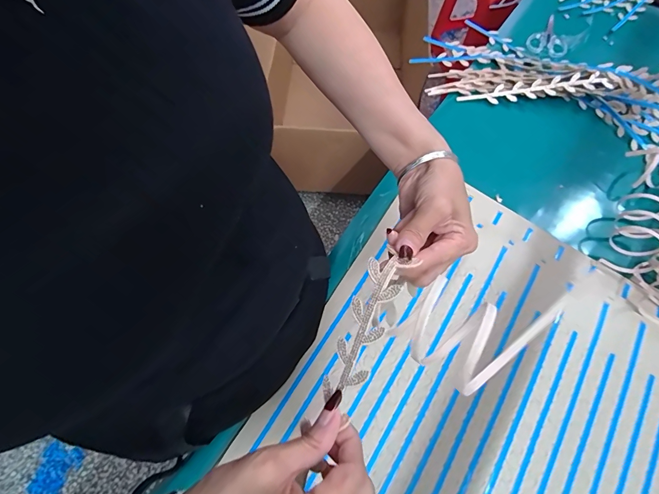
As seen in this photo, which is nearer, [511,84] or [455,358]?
[455,358]

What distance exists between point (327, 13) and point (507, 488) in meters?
0.50

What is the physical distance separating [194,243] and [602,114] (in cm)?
68.2

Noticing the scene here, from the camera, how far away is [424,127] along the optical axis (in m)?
0.32

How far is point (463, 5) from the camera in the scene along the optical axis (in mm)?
1725

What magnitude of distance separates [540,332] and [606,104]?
0.42 metres

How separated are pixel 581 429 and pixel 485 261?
21.2cm

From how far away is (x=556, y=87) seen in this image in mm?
578

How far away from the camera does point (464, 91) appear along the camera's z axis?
2.021 ft

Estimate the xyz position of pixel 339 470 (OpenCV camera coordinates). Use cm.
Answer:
(0.6, 13.0, 21.4)

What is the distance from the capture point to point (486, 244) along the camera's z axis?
484 mm

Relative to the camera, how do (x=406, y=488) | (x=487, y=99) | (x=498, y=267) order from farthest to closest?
(x=487, y=99), (x=498, y=267), (x=406, y=488)

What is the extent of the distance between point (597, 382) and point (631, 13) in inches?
28.33

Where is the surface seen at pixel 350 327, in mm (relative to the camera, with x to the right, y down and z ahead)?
(27, 99, 453)

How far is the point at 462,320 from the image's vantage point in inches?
17.54

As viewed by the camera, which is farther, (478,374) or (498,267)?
(498,267)

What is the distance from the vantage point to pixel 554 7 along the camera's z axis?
0.71 m

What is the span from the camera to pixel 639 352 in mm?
427

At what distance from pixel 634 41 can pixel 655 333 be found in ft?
1.86

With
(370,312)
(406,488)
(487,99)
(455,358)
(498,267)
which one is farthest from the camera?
(487,99)

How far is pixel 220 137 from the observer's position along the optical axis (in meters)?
0.21

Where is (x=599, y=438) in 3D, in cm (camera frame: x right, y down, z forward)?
(29.8, 21.1, 39.6)

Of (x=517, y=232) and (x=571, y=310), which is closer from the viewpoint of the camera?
(x=571, y=310)
